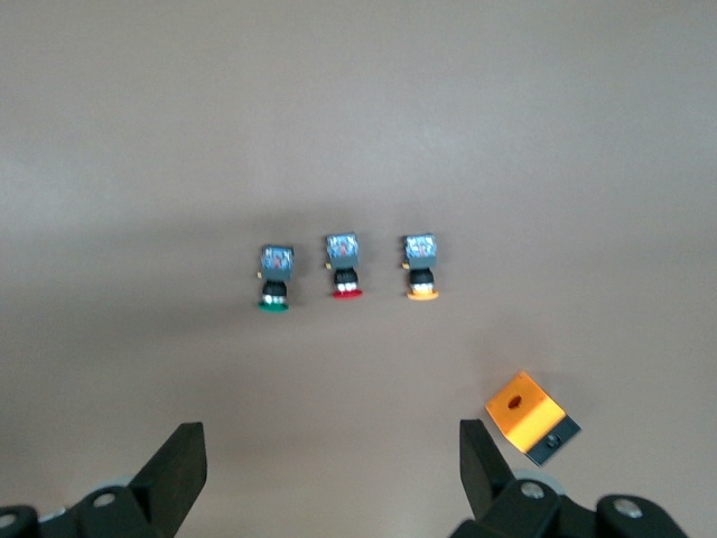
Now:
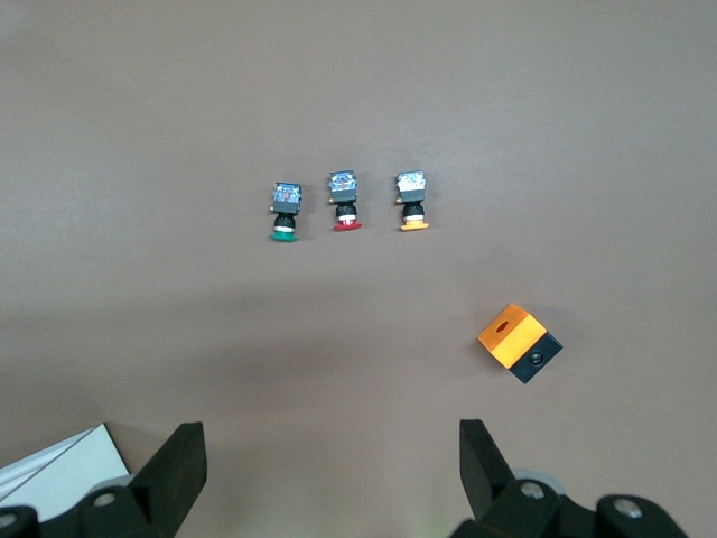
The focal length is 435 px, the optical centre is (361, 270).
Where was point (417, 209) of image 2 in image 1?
[426, 276]
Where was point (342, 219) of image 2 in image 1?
[341, 287]
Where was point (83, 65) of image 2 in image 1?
[18, 97]
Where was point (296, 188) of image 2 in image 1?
[287, 252]
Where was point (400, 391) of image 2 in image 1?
[401, 463]
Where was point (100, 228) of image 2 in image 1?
[51, 293]
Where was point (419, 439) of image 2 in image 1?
[420, 510]
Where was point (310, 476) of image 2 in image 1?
out of view
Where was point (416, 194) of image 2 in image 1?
[425, 261]
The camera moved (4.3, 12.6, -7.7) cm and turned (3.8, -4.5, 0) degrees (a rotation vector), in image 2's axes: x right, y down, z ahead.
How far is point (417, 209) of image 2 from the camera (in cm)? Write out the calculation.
In image 1: (426, 276)
Lens distortion: small
With the camera's turn undone = (426, 276) rotated by (-3.8, 4.5, 0) degrees = (462, 305)
Parallax in y = 305 - 209 = 96 px
Pixels from centre = 305 - 270 = 35 px
Depth = (focal length · move down - pixels from centre · move ahead) / parallax = (435 · 12.6 - 35 · (-7.7)) / 96 = (5481 - (-269.5)) / 96 = 5750.5 / 96 = 59.9 cm
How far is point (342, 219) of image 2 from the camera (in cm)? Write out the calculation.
In image 1: (341, 287)
Lens distortion: small
With the camera's turn undone = (341, 287) rotated by (-3.8, 4.5, 0) degrees = (375, 316)
Parallax in y = 316 - 219 = 97 px
Pixels from centre = 316 - 270 = 46 px
Depth = (focal length · move down - pixels from centre · move ahead) / parallax = (435 · 12.6 - 46 · (-7.7)) / 97 = (5481 - (-354.2)) / 97 = 5835.2 / 97 = 60.2 cm
